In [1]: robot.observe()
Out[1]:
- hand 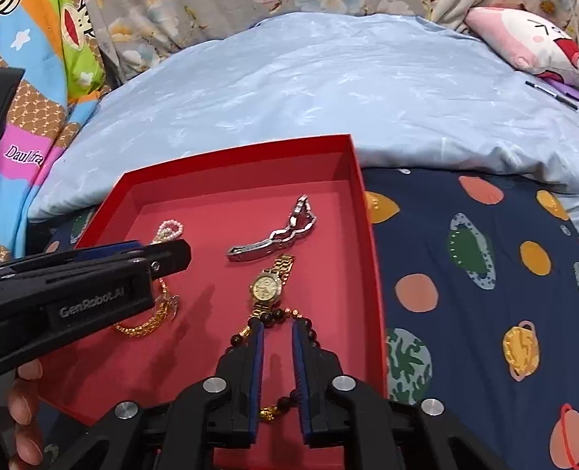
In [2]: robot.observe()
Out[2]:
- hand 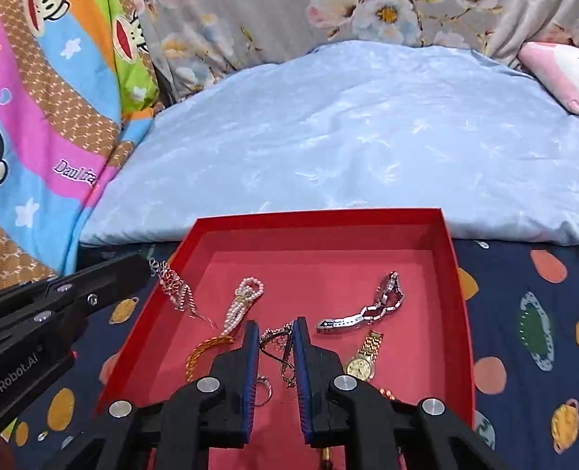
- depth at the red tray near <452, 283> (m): 0.177
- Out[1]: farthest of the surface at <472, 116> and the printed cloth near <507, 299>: surface at <472, 116>
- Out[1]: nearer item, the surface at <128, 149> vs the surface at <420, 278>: surface at <420, 278>
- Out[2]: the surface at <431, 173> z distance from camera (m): 0.290
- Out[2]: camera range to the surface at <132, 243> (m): 0.355
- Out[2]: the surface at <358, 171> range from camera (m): 0.315
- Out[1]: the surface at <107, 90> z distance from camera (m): 0.717
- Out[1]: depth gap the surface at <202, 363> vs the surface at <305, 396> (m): 0.099
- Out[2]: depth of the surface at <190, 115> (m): 0.675
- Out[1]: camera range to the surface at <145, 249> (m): 0.134
